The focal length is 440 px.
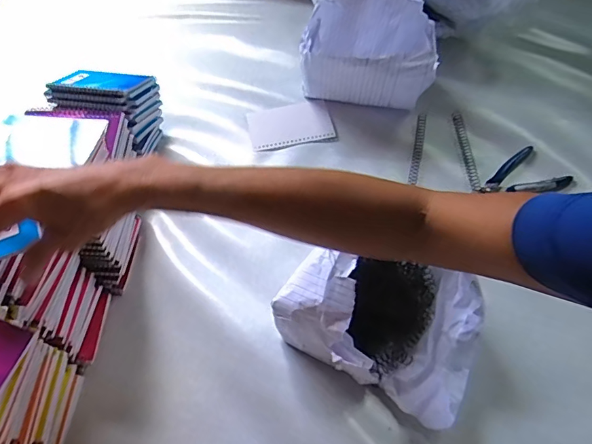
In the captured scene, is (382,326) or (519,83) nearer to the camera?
(382,326)

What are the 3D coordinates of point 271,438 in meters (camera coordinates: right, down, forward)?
(-0.026, 0.215, 0.448)

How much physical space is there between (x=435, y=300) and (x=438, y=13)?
1.640 ft

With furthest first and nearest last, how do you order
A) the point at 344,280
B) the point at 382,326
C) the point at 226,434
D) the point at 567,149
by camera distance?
the point at 567,149 → the point at 382,326 → the point at 226,434 → the point at 344,280

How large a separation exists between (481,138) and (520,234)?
1.453 ft

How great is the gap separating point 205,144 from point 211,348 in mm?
319

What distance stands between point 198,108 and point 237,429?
0.52 meters

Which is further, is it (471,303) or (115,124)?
(115,124)

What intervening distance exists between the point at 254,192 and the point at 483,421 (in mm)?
343

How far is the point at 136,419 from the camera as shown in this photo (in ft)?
1.50

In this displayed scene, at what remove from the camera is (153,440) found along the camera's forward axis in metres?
0.45

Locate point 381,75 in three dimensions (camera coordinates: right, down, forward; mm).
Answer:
(120, -209, 623)

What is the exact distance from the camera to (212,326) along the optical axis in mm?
505

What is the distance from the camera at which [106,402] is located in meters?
0.47

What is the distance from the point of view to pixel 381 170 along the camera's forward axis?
684mm

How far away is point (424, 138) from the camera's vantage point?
68.8cm

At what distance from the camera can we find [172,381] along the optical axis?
48.1 cm

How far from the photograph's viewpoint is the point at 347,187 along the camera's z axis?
0.33 m

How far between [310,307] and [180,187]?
0.18 m

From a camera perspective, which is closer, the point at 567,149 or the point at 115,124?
the point at 115,124

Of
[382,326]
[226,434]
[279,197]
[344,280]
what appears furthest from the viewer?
[382,326]

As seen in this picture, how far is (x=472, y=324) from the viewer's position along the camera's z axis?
0.46 meters

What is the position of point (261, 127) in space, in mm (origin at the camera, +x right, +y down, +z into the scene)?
(-58, -157, 714)
